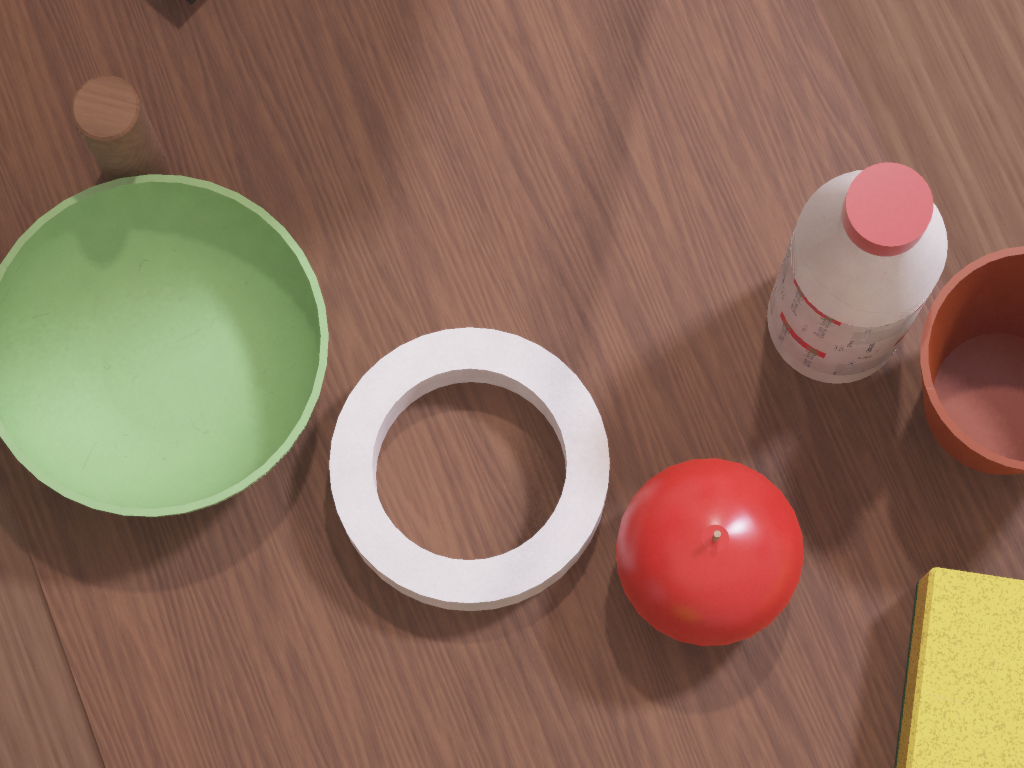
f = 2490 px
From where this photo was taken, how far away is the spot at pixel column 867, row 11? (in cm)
103.7
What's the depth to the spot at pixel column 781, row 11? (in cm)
103.5
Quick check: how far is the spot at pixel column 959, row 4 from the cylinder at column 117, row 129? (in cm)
35.5
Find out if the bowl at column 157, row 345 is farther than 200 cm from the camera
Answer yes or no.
No
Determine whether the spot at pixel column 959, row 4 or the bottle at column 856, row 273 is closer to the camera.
bottle at column 856, row 273
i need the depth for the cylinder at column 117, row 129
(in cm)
94.2
